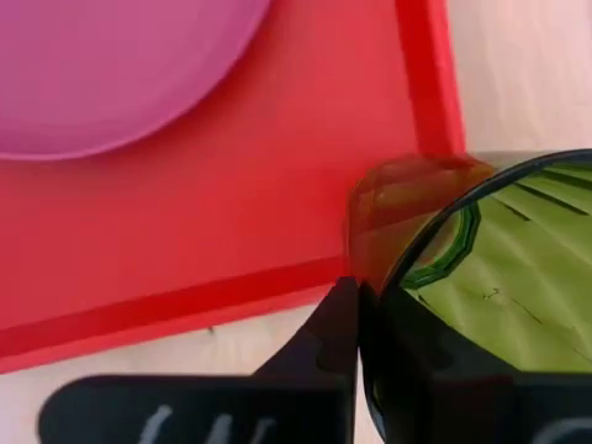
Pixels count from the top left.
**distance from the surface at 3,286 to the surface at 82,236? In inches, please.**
Close to 2.2 in.

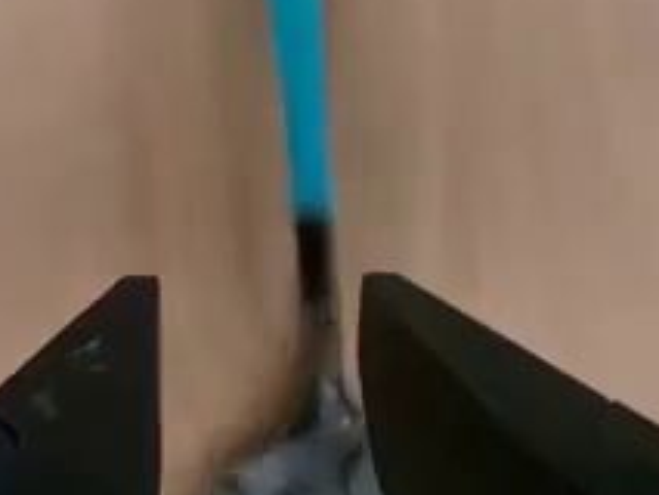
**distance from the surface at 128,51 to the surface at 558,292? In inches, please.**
Close to 2.6 in.

